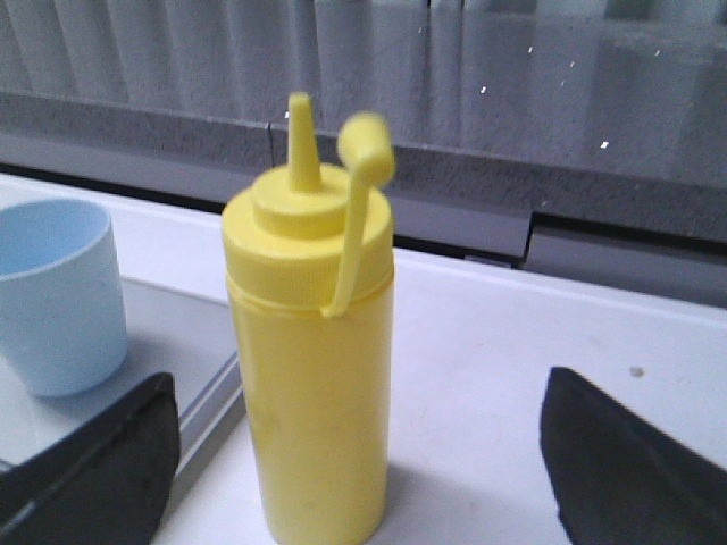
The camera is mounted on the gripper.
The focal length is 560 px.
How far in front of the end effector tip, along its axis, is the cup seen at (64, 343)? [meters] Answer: 0.144
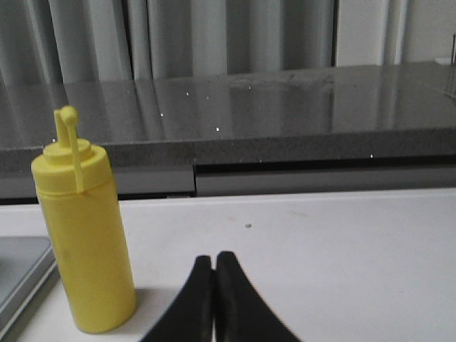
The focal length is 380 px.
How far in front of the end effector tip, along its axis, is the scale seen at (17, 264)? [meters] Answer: 0.253
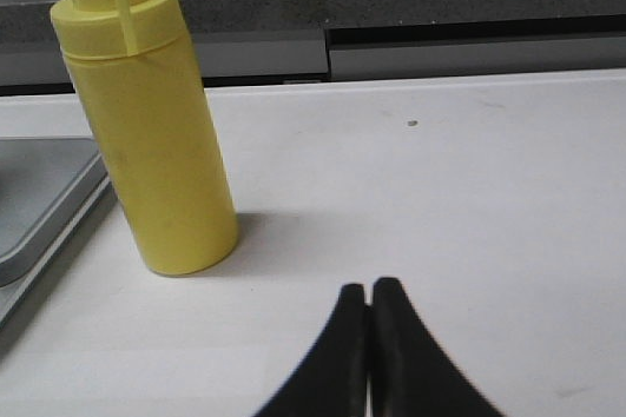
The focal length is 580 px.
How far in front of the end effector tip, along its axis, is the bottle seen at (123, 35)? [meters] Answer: 0.178
